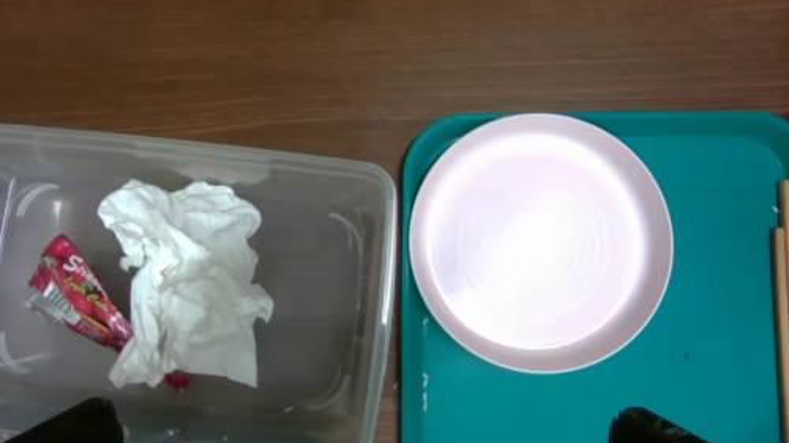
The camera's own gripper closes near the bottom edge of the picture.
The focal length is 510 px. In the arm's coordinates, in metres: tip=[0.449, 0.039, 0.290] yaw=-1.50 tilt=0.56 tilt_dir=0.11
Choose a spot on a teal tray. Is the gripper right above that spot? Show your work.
Teal tray: pixel (504, 442)
Going straight down, the gripper lands at: (373, 341)
Error right in the image ≈ 0.095 m
Error up in the image ≈ -0.080 m
Image right, in the arm's axes = (cos(yaw), sin(yaw)) = (cos(-1.50), sin(-1.50)) = (0.071, -0.997)
Image up, in the arm's axes = (-sin(yaw), cos(yaw)) = (0.997, 0.071)
Move = error right × image right + error up × image up = 0.095 × (0.071, -0.997) + (-0.080) × (0.997, 0.071) = (-0.073, -0.100) m
Target = tip + move = (0.449, 0.039) + (-0.073, -0.100) = (0.376, -0.061) m
Distance to move = √((-0.073)² + (-0.100)²) = 0.124 m
Lined up (within 0.02 m)? 0.124 ≥ 0.02, so no
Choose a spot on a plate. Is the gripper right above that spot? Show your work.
Plate: pixel (543, 241)
Going straight down, the gripper lands at: (373, 341)
Error right in the image ≈ 0.125 m
Error up in the image ≈ 0.067 m
Image right, in the arm's axes = (cos(yaw), sin(yaw)) = (cos(-1.50), sin(-1.50)) = (0.071, -0.997)
Image up, in the arm's axes = (-sin(yaw), cos(yaw)) = (0.997, 0.071)
Move = error right × image right + error up × image up = 0.125 × (0.071, -0.997) + 0.067 × (0.997, 0.071) = (0.076, -0.120) m
Target = tip + move = (0.449, 0.039) + (0.076, -0.120) = (0.525, -0.081) m
Distance to move = √(0.076² + (-0.120)²) = 0.142 m
Lined up (within 0.02 m)? 0.142 ≥ 0.02, so no
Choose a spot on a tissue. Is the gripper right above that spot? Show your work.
Tissue: pixel (182, 229)
Going straight down, the gripper lands at: (373, 341)
Error right in the image ≈ -0.132 m
Error up in the image ≈ 0.069 m
Image right, in the arm's axes = (cos(yaw), sin(yaw)) = (cos(-1.50), sin(-1.50)) = (0.071, -0.997)
Image up, in the arm's axes = (-sin(yaw), cos(yaw)) = (0.997, 0.071)
Move = error right × image right + error up × image up = -0.132 × (0.071, -0.997) + 0.069 × (0.997, 0.071) = (0.059, 0.137) m
Target = tip + move = (0.449, 0.039) + (0.059, 0.137) = (0.508, 0.176) m
Distance to move = √(0.059² + 0.137²) = 0.149 m
Lined up (within 0.02 m)? 0.149 ≥ 0.02, so no
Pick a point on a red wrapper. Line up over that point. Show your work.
Red wrapper: pixel (70, 298)
Going straight down, the gripper lands at: (373, 341)
Error right in the image ≈ -0.211 m
Error up in the image ≈ 0.020 m
Image right, in the arm's axes = (cos(yaw), sin(yaw)) = (cos(-1.50), sin(-1.50)) = (0.071, -0.997)
Image up, in the arm's axes = (-sin(yaw), cos(yaw)) = (0.997, 0.071)
Move = error right × image right + error up × image up = -0.211 × (0.071, -0.997) + 0.020 × (0.997, 0.071) = (0.005, 0.212) m
Target = tip + move = (0.449, 0.039) + (0.005, 0.212) = (0.454, 0.251) m
Distance to move = √(0.005² + 0.212²) = 0.212 m
Lined up before moving (within 0.02 m)? 0.212 ≥ 0.02, so no
